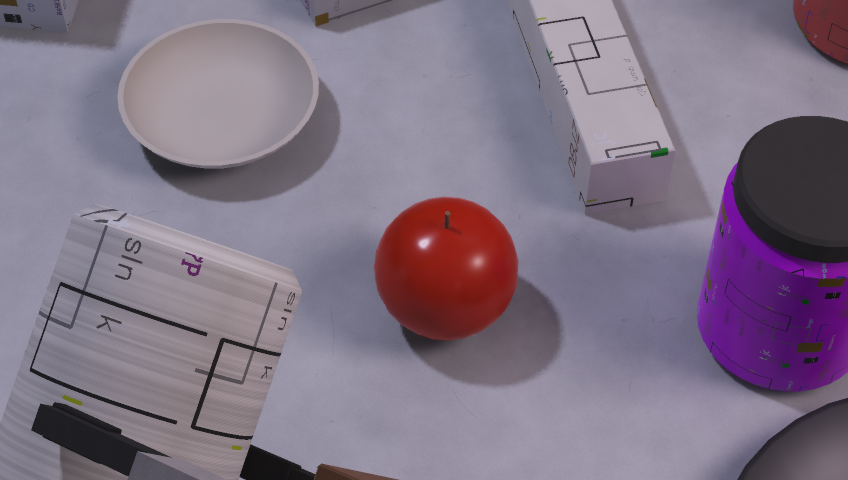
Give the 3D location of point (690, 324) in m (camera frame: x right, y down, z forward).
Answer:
(0.130, 0.041, 0.808)

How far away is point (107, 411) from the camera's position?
0.54 m

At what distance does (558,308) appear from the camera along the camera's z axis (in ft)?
2.67

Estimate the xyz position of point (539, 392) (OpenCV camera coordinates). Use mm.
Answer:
(55, 72, 783)

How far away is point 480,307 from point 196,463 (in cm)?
23.8

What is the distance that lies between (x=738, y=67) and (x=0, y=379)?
42.9 centimetres

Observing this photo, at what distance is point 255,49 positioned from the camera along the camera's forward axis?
905 millimetres

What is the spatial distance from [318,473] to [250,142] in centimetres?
43.9

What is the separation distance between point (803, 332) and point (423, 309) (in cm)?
17.2

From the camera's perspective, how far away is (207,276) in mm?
548

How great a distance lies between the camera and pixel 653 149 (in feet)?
2.70

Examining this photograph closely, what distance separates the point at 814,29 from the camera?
91.2 cm

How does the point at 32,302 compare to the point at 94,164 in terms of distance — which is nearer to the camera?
the point at 32,302

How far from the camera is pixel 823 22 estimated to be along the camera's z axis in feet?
2.96

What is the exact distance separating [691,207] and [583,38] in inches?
4.18

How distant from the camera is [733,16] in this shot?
0.94 metres

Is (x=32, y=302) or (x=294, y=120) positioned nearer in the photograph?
(x=32, y=302)

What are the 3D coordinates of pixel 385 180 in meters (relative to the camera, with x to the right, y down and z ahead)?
(-0.020, -0.031, 0.864)

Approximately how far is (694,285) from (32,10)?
39.5 centimetres

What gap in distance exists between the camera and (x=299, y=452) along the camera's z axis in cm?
76.3

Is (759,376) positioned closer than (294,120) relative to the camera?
Yes
